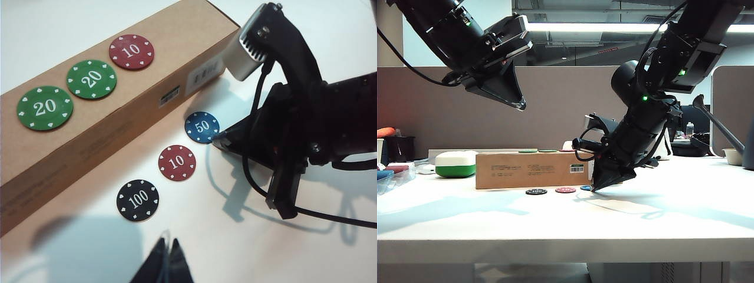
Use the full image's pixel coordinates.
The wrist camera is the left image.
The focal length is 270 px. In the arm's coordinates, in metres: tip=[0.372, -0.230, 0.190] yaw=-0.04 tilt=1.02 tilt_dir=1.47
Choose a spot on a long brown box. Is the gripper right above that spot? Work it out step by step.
Long brown box: at (89, 117)
Spot straight below the gripper: (163, 273)
Gap right in the picture ≈ -0.065 m
Gap up in the picture ≈ 0.102 m
Picture right, in the arm's axes = (cos(yaw), sin(yaw)) = (cos(-0.04), sin(-0.04)) = (0.999, -0.040)
Picture up, in the arm's axes = (-sin(yaw), cos(yaw)) = (0.040, 0.999)
Move = gap right · picture right + gap up · picture up = -0.065 · (0.999, -0.040) + 0.102 · (0.040, 0.999) = (-0.061, 0.104) m
Goal = tip + move = (0.372, -0.230) + (-0.061, 0.104) = (0.311, -0.126) m
Distance to move = √((-0.061)² + 0.104²) = 0.121 m
Lined up (within 0.02 m)? 0.121 ≥ 0.02, so no
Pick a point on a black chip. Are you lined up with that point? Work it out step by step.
Black chip: at (138, 200)
Spot straight below the gripper: (163, 273)
Gap right in the picture ≈ -0.027 m
Gap up in the picture ≈ 0.060 m
Picture right, in the arm's axes = (cos(yaw), sin(yaw)) = (cos(-0.04), sin(-0.04)) = (0.999, -0.040)
Picture up, in the arm's axes = (-sin(yaw), cos(yaw)) = (0.040, 0.999)
Move = gap right · picture right + gap up · picture up = -0.027 · (0.999, -0.040) + 0.060 · (0.040, 0.999) = (-0.025, 0.061) m
Goal = tip + move = (0.372, -0.230) + (-0.025, 0.061) = (0.347, -0.169) m
Distance to move = √((-0.025)² + 0.061²) = 0.066 m
Lined up (within 0.02 m)? 0.066 ≥ 0.02, so no
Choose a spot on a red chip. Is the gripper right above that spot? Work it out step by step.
Red chip: at (177, 162)
Spot straight below the gripper: (163, 273)
Gap right in the picture ≈ 0.006 m
Gap up in the picture ≈ 0.100 m
Picture right, in the arm's axes = (cos(yaw), sin(yaw)) = (cos(-0.04), sin(-0.04)) = (0.999, -0.040)
Picture up, in the arm's axes = (-sin(yaw), cos(yaw)) = (0.040, 0.999)
Move = gap right · picture right + gap up · picture up = 0.006 · (0.999, -0.040) + 0.100 · (0.040, 0.999) = (0.010, 0.100) m
Goal = tip + move = (0.372, -0.230) + (0.010, 0.100) = (0.382, -0.130) m
Distance to move = √(0.010² + 0.100²) = 0.100 m
Lined up (within 0.02 m)? 0.100 ≥ 0.02, so no
